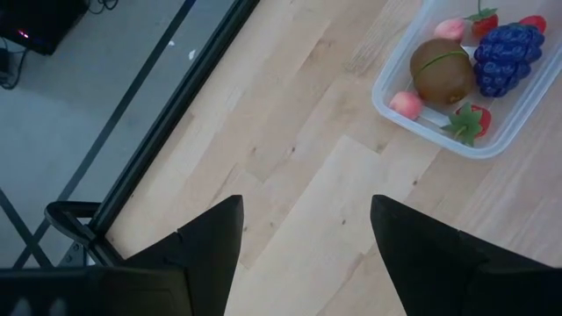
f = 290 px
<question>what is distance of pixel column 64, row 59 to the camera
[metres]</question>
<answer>1.856m, roughly.</answer>
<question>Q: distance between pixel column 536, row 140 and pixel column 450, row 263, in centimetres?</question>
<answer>About 28.8cm apart.</answer>
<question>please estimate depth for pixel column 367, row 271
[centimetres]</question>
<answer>Close to 29.3cm.</answer>
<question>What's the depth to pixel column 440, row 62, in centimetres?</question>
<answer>That's 26.1cm.</answer>
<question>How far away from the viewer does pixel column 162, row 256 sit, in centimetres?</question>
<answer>Looks like 6.1cm.</answer>
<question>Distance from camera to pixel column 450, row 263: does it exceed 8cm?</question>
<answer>no</answer>
